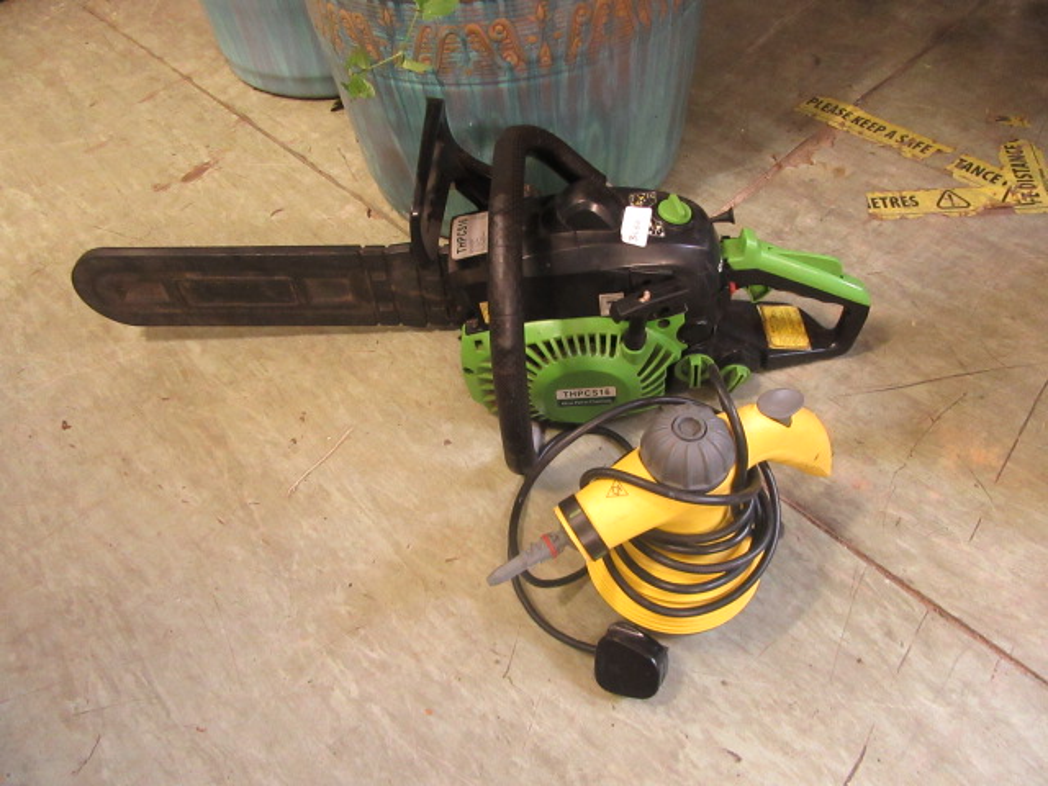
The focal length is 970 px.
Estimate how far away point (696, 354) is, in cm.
98.7
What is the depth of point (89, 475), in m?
1.07
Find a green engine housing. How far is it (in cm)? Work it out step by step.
Position in the image: (578, 365)
Opposite edges: (464, 374), (680, 357)
Span in the image = √((680 - 464)² + (374 - 357)²) = 217 px
True span ≈ 21.3 cm
Distance from the camera = focal length × true span / span in the image = 970 × 21.3 / 217 = 95.2 cm
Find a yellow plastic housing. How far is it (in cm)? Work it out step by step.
Position in the image: (677, 516)
Opposite edges: (598, 591), (821, 421)
Span in the image = √((821 - 598)² + (591 - 421)²) = 280 px
True span ≈ 22.7 cm
Distance from the camera = focal length × true span / span in the image = 970 × 22.7 / 280 = 78.6 cm
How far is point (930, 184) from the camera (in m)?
1.25
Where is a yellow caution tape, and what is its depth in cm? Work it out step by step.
Position in the image: (871, 128)
Opposite edges: (803, 103), (950, 151)
Span in the image = √((950 - 803)² + (151 - 103)²) = 155 px
True span ≈ 21.3 cm
Distance from the camera = focal length × true span / span in the image = 970 × 21.3 / 155 = 133.3 cm
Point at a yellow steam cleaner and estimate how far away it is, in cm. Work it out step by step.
Position in the image: (672, 521)
Opposite edges: (560, 639), (796, 393)
Span in the image = √((796 - 560)² + (639 - 393)²) = 341 px
True span ≈ 28.2 cm
Distance from the camera = focal length × true span / span in the image = 970 × 28.2 / 341 = 80.2 cm
